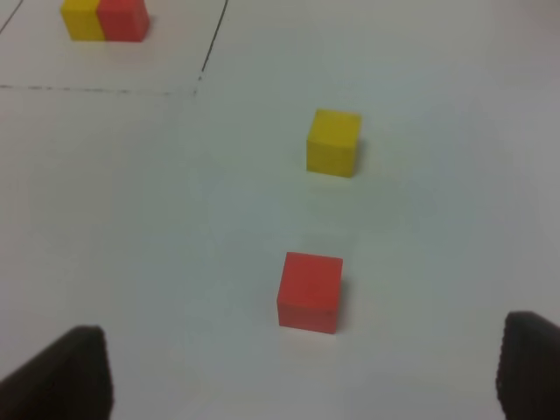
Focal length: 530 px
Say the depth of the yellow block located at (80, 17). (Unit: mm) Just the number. 573
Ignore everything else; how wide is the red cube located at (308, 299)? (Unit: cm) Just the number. 4.1
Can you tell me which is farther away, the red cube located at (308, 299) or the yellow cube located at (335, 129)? yellow cube
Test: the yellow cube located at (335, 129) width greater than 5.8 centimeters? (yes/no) No.
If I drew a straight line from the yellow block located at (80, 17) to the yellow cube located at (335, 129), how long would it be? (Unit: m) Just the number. 0.321
